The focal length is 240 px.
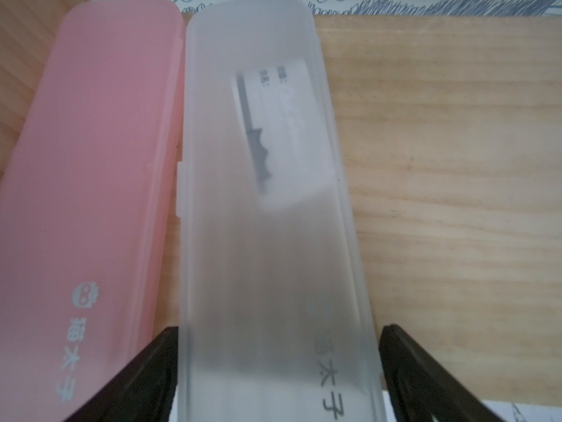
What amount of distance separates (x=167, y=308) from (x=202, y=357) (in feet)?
0.117

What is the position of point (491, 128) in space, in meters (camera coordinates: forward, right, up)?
(0.129, 0.116, 0.043)

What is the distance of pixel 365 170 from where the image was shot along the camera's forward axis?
0.125 m

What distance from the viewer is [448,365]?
10.1 centimetres

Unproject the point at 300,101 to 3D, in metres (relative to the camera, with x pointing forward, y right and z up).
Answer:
(0.114, 0.010, 0.050)

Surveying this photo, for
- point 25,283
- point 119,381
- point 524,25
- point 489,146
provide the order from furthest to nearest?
1. point 524,25
2. point 489,146
3. point 25,283
4. point 119,381

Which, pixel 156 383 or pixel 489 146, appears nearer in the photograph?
pixel 156 383

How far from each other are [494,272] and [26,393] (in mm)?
194

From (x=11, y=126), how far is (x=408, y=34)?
22.7 cm

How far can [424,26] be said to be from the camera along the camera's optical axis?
14.8 centimetres

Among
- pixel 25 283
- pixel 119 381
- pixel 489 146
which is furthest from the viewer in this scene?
pixel 489 146

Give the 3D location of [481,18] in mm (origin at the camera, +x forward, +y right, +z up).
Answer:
(149, 129, 116)

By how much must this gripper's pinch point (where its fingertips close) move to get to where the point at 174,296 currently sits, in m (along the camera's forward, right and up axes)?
(0.015, -0.050, 0.011)

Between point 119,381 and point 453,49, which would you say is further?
point 453,49

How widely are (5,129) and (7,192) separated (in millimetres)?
31

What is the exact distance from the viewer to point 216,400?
0.081m

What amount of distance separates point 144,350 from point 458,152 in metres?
0.165

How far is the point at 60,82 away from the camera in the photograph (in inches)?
4.89

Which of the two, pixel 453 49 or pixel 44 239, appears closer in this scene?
pixel 44 239

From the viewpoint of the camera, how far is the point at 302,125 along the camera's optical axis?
4.34 inches

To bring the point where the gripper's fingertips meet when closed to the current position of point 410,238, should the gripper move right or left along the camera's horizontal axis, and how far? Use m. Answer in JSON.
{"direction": "right", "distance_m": 0.062}

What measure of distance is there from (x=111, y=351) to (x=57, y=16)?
175mm

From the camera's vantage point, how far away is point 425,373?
72 mm

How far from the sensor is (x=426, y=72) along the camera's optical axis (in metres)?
0.139

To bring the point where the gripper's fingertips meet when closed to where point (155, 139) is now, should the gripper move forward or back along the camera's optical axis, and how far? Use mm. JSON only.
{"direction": "forward", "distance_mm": 18}

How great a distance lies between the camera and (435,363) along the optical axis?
75mm

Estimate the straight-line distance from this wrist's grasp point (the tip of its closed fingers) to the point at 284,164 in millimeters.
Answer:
68
